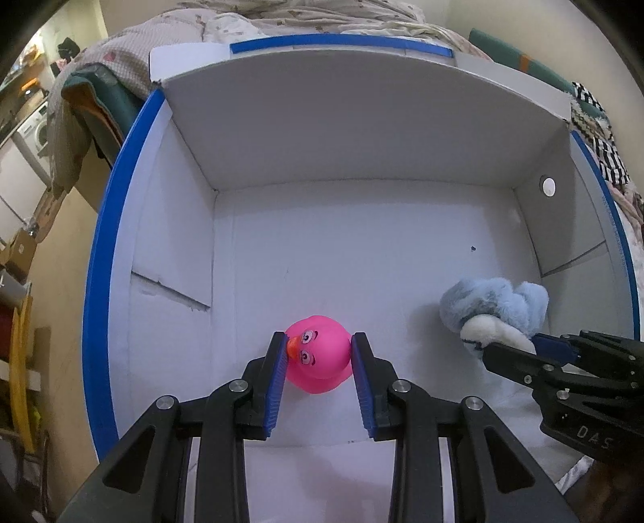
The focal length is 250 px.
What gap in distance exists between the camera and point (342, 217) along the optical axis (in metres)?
0.200

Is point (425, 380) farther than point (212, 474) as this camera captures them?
Yes

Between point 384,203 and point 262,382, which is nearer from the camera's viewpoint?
point 262,382

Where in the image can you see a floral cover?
(250, 24)

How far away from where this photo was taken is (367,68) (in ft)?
0.346

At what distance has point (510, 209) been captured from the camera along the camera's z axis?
0.680 feet

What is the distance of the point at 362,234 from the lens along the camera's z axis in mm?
196

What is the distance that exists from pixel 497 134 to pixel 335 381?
22.7 centimetres

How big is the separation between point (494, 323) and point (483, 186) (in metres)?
0.169

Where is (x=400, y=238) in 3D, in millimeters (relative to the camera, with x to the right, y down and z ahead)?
(67, -29, 195)

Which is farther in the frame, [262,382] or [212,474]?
[262,382]

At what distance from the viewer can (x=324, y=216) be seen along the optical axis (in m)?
0.200

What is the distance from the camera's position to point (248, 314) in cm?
17.9

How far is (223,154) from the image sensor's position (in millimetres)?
163

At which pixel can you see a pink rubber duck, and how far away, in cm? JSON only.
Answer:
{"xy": [318, 354], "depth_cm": 11.2}

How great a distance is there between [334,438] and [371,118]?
22.7cm

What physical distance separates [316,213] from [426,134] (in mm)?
111

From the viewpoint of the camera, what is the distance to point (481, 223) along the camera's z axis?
20.1cm

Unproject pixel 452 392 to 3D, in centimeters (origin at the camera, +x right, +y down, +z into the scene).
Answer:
(10.5, 9.3, 15.9)
